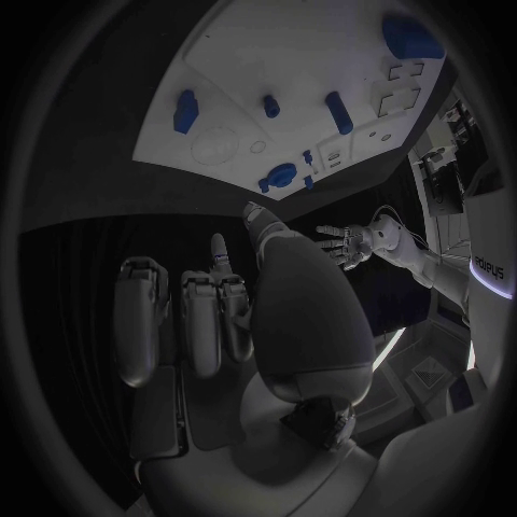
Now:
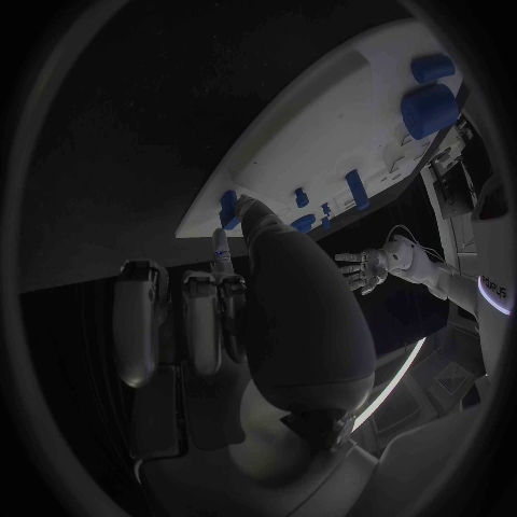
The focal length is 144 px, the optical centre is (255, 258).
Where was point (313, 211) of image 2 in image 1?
[294, 160]
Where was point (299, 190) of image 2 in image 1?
[269, 97]
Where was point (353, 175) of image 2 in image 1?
[335, 97]
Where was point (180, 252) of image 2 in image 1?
[143, 192]
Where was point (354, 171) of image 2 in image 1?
[336, 94]
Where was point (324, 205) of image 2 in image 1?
[306, 152]
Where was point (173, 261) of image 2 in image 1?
[137, 205]
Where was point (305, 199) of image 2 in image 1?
[275, 107]
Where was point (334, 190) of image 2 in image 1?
[314, 119]
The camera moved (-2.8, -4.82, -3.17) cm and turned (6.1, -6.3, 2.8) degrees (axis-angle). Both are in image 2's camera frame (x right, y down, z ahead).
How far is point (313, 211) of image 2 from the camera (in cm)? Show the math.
In image 1: (294, 160)
Lens distortion: too large to triangulate
Depth by eye ≈ 27.9 cm
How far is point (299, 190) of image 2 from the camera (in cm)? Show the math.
In image 1: (269, 97)
Lens distortion: too large to triangulate
Depth by eye ≈ 14.3 cm
